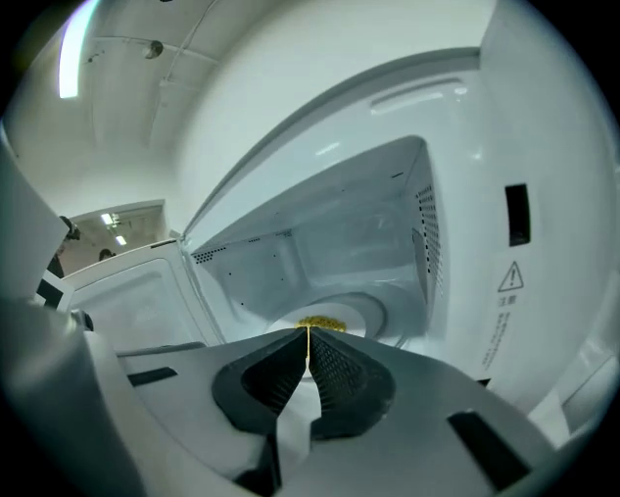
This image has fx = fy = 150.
- How far back from point (270, 193) is point (370, 286) along the optical axis?
a. 0.227 m
b. 0.116 m
c. 0.446 m
- a.
- How much distance separates the camera from the plate seen at (354, 322)?
a. 0.103 m
b. 0.194 m
- b.
- Along the viewing direction, how far away is point (349, 373)?
a. 0.061 m
b. 0.130 m
- a.
- What's the range from the camera to the food seen at (318, 322)?
a. 0.215 m
b. 0.110 m
- a.
- How far back from the lens is point (232, 273)?
a. 0.267 m
b. 0.909 m
c. 0.493 m
- a.
- Please tell me the depth of point (270, 202) as seen from the camera.
a. 0.040 m
b. 0.060 m
c. 0.090 m
- c.
- Distance of point (254, 268) relative to point (270, 202)?
a. 0.438 m
b. 0.261 m
- b.
